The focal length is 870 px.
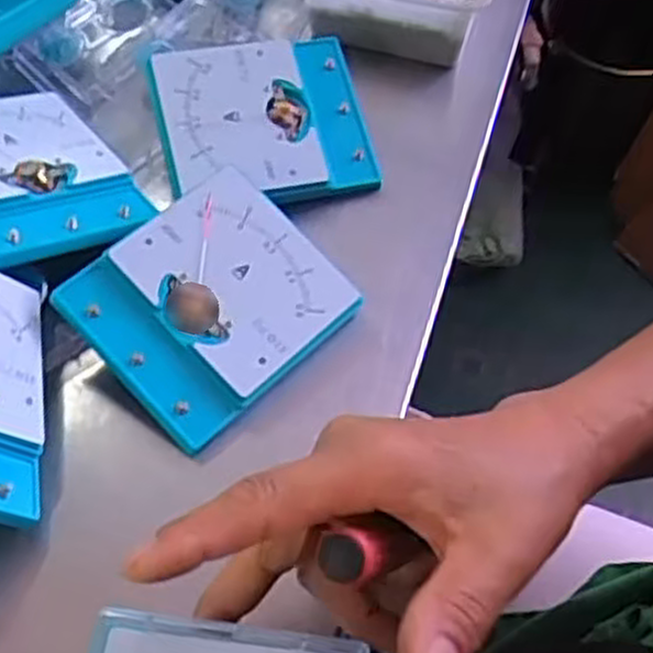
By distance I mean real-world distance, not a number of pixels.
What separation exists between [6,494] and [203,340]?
0.355 ft

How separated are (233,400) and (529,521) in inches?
6.26

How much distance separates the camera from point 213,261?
0.405m

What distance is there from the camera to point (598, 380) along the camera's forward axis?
336mm

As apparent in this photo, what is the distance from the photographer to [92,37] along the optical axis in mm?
541

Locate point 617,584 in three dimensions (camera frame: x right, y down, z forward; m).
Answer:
(0.162, 0.146, 0.497)

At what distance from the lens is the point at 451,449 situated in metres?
0.277

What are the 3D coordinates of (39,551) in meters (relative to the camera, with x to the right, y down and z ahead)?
(-0.122, 0.096, 0.357)

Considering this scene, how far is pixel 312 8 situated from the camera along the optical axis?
21.29 inches

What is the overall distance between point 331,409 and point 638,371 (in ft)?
0.450

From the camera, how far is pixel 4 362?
0.361m

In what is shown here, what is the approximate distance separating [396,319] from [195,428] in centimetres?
11.6

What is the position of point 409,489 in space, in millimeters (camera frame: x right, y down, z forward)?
(24, 50, 263)

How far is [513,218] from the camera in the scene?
4.622ft

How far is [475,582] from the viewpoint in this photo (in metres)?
0.245

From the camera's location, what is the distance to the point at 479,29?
56.2 cm

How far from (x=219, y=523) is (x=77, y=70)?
366 mm
